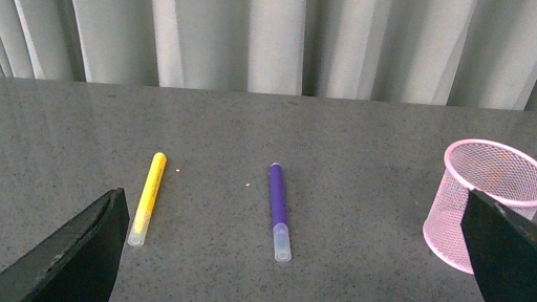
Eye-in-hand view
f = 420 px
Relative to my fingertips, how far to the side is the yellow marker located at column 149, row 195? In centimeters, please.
Left 11.5 cm.
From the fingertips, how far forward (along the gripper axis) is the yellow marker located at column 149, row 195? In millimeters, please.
About 263 mm.
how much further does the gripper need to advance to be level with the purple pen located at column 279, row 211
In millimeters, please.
About 248 mm.
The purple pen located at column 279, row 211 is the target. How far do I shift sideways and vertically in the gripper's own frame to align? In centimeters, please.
Right 2.0 cm and down 22.9 cm.
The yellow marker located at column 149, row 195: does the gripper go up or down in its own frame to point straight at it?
Down.
